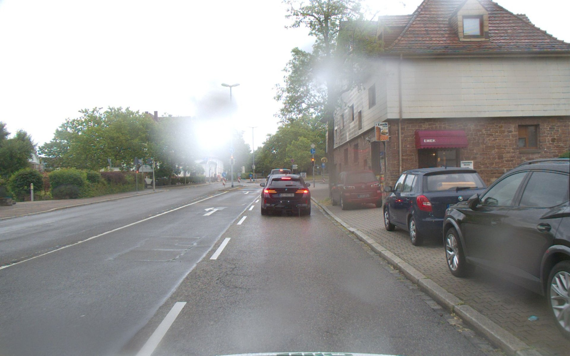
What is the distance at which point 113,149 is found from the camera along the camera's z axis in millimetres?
69792

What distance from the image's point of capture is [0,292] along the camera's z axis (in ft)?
19.9

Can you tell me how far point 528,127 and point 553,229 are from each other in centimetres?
2225

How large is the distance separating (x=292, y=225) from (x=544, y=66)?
17.0m

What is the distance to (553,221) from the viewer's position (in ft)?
14.7

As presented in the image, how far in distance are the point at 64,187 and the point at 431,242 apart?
101 feet

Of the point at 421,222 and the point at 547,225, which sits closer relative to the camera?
the point at 547,225

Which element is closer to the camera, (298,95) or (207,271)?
(207,271)

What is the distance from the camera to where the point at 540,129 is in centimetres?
2406

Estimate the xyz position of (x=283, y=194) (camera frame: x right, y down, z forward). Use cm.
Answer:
(-23, 66, 1736)

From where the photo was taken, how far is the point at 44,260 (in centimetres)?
835

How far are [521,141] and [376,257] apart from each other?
731 inches

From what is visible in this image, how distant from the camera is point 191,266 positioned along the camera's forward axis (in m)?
7.90

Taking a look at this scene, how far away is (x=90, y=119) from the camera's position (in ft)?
243

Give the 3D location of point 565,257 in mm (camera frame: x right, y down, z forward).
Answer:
(2492, 707, 4325)

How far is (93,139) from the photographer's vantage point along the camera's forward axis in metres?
68.7

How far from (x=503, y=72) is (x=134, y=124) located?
60.1 m

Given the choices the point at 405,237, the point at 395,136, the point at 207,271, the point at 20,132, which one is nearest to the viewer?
the point at 207,271

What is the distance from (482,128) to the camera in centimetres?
2384

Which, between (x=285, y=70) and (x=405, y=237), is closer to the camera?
(x=405, y=237)

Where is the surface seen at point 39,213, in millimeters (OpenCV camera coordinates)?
(-11869, 1747, 22706)

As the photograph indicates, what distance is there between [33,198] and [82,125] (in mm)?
41690

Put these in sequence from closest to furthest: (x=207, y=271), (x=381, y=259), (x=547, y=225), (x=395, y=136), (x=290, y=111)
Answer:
(x=547, y=225)
(x=207, y=271)
(x=381, y=259)
(x=395, y=136)
(x=290, y=111)
